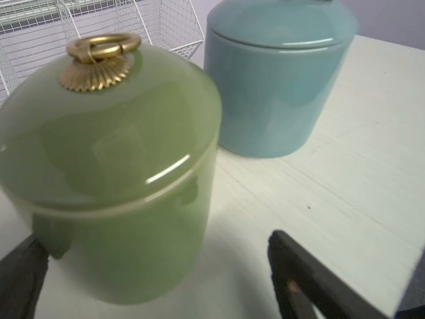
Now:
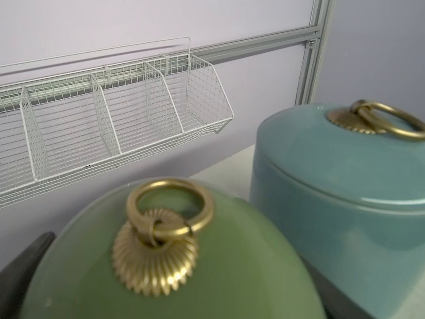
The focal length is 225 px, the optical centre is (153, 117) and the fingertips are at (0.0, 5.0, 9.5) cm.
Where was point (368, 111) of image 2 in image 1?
out of view
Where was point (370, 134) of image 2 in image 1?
out of view
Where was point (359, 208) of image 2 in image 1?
[278, 52]
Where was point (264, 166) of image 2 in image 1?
[213, 43]
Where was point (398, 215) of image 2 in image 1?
[305, 53]
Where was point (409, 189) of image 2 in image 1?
[313, 33]
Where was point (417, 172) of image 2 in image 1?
[322, 21]
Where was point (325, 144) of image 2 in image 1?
[258, 10]
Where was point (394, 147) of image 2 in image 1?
[308, 5]
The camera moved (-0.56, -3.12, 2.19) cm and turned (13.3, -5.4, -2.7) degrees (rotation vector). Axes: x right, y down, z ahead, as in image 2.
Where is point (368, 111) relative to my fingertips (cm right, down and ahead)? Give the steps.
Match in image 1: out of view, so can't triangulate
Estimated depth ≈ 9.5 cm
Right of the camera = (x − centre x) × depth / focal length = (368 − 153) × 9.5 / 225 = 9.1 cm
Down from the camera = (y − centre y) × depth / focal length = (111 − 117) × 9.5 / 225 = -0.3 cm
From the fingertips = (right, down, depth) − fingertips = (9.1, -0.3, 9.5) − (0.0, 5.0, 9.5) = (9.1, -5.3, 0.0) cm
Between the fingers? no
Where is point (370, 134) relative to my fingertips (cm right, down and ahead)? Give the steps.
Match in image 1: out of view, so can't triangulate
Estimated depth ≈ 9.1 cm
Right of the camera = (x − centre x) × depth / focal length = (370 − 153) × 9.1 / 225 = 8.8 cm
Down from the camera = (y − centre y) × depth / focal length = (134 − 117) × 9.1 / 225 = 0.7 cm
From the fingertips = (right, down, depth) − fingertips = (8.8, 0.7, 9.1) − (0.0, 5.0, 9.5) = (8.8, -4.3, -0.4) cm
Between the fingers? no
